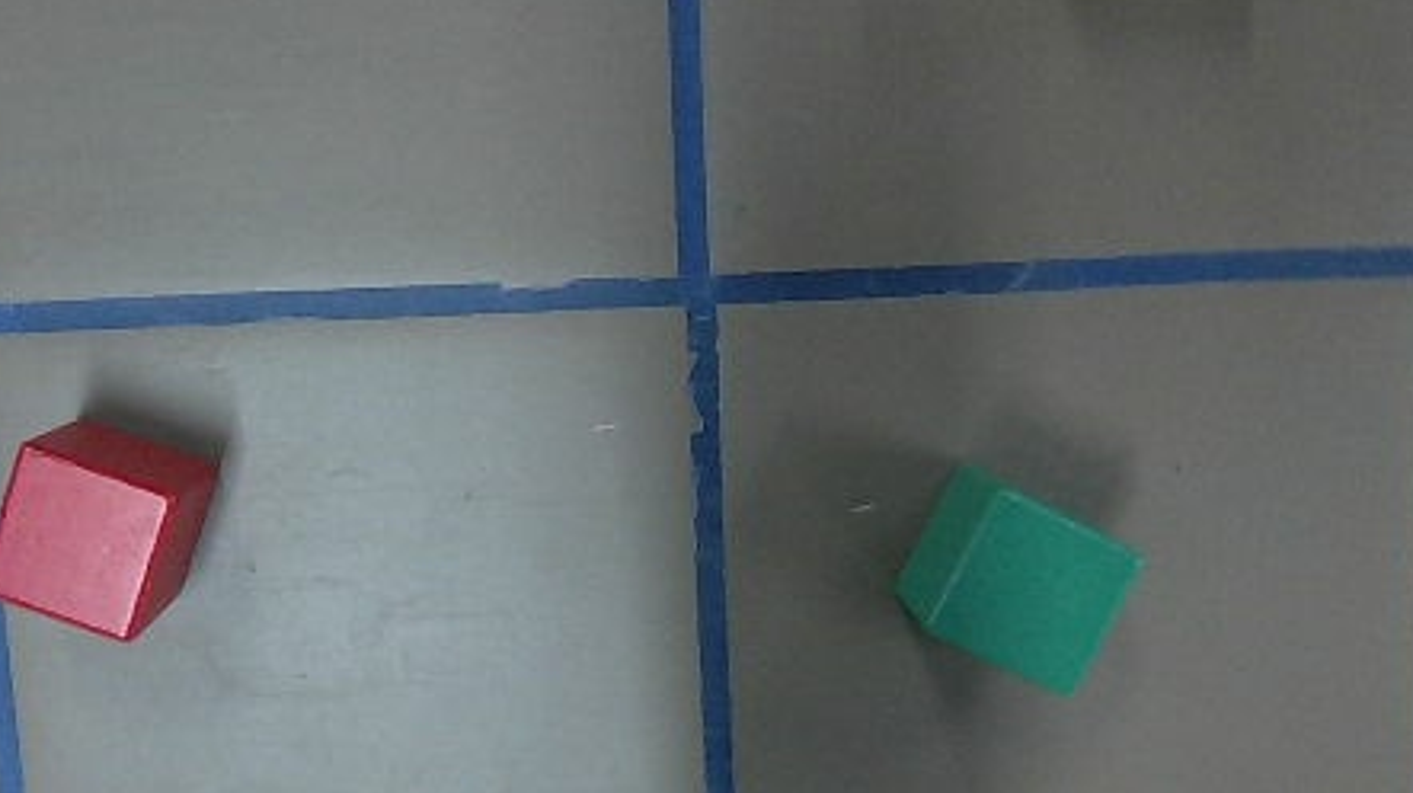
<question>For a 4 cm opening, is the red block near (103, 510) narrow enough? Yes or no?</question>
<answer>no</answer>
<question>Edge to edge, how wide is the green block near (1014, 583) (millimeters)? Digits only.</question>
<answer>60</answer>
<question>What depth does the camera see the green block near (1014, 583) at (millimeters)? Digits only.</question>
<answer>438</answer>
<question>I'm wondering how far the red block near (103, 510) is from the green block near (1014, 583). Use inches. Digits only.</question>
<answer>10.6</answer>
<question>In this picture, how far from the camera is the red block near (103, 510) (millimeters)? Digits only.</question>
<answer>440</answer>
